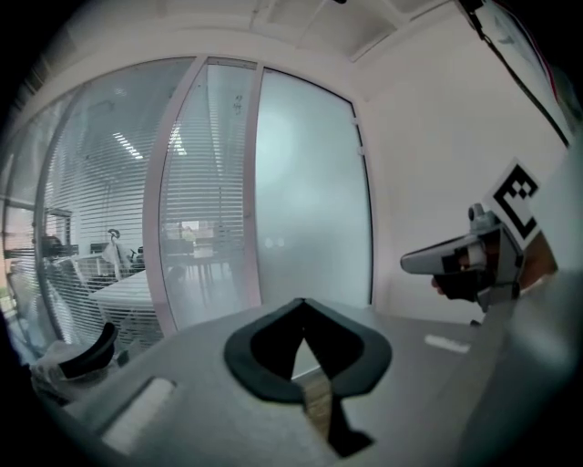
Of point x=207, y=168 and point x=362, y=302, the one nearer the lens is point x=207, y=168.
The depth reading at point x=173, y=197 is 0.433 m.
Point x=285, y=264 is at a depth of 0.664 m.
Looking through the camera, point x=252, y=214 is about 0.577 m away.
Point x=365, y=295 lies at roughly 0.921 m from the camera.
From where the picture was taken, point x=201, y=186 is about 0.488 m away.
